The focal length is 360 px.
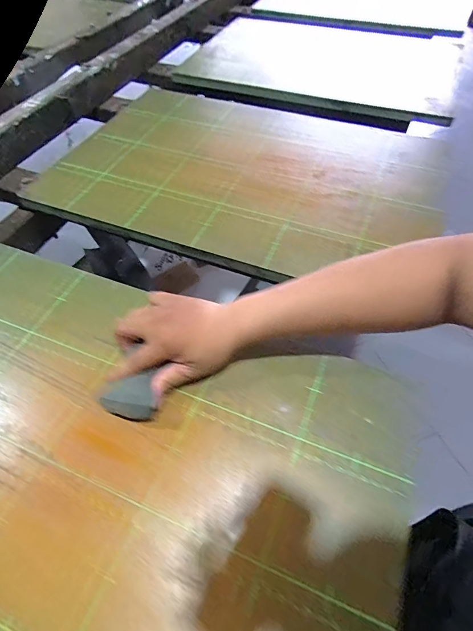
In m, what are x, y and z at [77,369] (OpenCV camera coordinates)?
(-0.162, 0.056, 0.369)

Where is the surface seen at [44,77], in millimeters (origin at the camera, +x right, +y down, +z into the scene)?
(-401, -496, 755)

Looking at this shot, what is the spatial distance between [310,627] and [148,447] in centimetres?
17.9

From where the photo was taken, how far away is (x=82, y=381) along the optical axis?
36.1cm

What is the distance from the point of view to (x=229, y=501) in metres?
0.299

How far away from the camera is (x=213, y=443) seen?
1.068 feet

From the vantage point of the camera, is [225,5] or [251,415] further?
[225,5]

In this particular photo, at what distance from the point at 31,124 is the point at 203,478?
637 mm

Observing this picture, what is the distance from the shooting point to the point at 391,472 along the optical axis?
30.9 cm

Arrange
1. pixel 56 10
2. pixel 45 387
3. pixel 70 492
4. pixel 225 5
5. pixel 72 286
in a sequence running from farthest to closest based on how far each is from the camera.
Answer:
1. pixel 56 10
2. pixel 225 5
3. pixel 72 286
4. pixel 45 387
5. pixel 70 492

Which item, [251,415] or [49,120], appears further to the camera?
[49,120]

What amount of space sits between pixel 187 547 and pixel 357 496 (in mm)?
143

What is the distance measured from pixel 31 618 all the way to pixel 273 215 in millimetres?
483

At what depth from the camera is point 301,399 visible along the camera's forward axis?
1.145 feet

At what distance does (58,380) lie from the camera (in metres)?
0.363

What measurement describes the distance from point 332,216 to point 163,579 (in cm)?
45.9

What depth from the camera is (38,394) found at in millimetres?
355

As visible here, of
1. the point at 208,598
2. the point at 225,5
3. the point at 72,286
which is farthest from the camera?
the point at 225,5

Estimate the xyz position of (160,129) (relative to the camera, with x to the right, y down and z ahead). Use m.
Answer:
(-0.136, -0.335, 0.651)

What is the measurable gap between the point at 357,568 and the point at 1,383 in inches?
14.19

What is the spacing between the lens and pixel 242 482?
1.009 ft

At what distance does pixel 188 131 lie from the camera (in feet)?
2.134
